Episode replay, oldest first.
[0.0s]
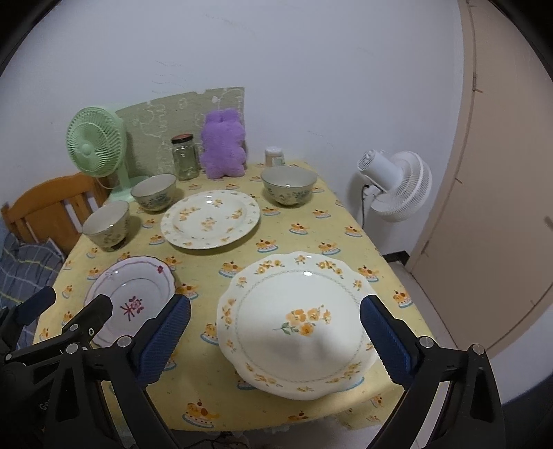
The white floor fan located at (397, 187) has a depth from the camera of 65 cm.
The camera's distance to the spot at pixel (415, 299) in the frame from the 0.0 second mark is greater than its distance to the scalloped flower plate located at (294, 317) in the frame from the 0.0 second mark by 82 cm.
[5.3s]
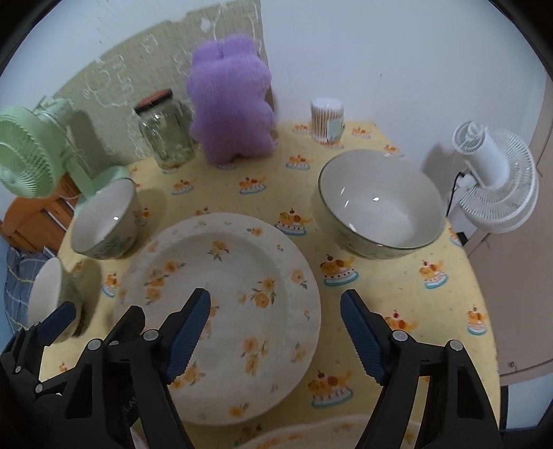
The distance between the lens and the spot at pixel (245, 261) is 21 cm.
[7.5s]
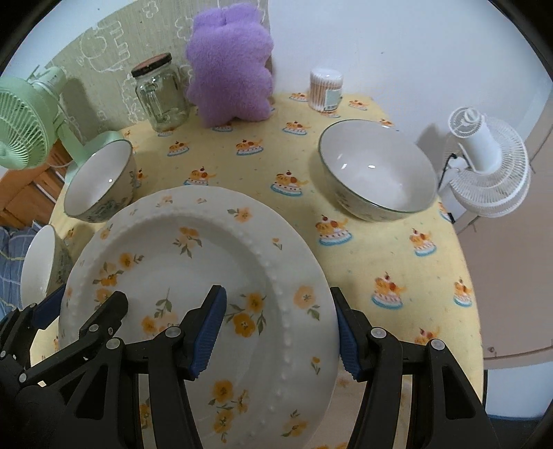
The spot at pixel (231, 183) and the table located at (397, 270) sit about 22 cm from each other.
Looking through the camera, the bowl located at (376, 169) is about 22 cm away.
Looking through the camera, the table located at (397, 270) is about 20 cm away.
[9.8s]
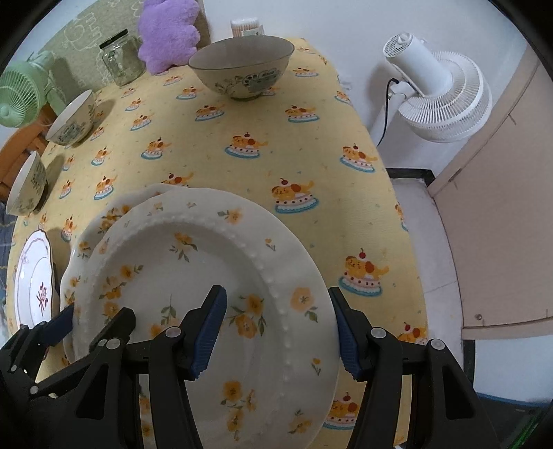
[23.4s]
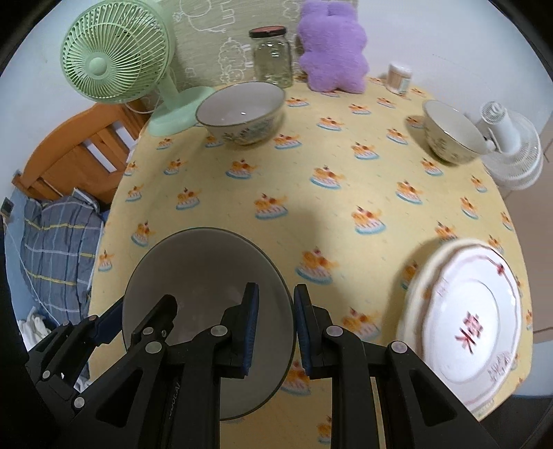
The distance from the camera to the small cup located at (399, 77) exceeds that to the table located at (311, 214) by 6 cm.
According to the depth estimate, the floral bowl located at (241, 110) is 29 cm from the camera.
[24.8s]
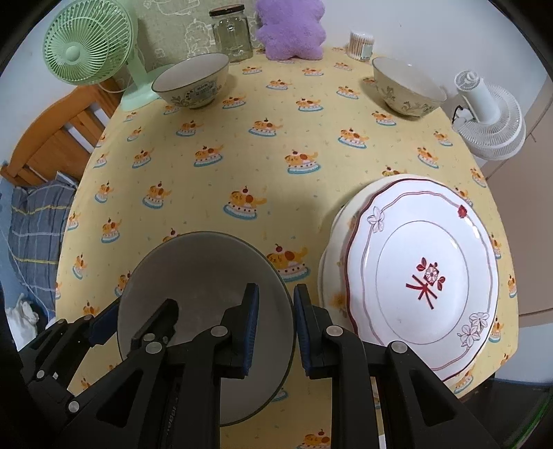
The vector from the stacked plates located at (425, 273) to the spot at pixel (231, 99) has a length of 35 cm.
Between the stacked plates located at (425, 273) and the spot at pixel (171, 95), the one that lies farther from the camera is the spot at pixel (171, 95).
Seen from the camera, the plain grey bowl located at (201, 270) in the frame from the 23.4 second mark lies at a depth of 15 cm.
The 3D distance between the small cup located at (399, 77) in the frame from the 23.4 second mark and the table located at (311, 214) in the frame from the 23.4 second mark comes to 40 cm.
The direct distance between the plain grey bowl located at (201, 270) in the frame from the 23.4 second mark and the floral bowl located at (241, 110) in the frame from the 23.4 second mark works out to 26 cm.
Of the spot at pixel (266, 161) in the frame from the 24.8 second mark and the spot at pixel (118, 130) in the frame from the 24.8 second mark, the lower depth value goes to the spot at pixel (266, 161) in the frame from the 24.8 second mark.
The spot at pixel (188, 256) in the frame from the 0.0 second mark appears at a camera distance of 36 cm.
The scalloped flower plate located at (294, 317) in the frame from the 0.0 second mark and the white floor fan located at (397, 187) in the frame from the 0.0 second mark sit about 62 cm from each other.
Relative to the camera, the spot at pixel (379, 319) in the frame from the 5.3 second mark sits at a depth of 8 cm.
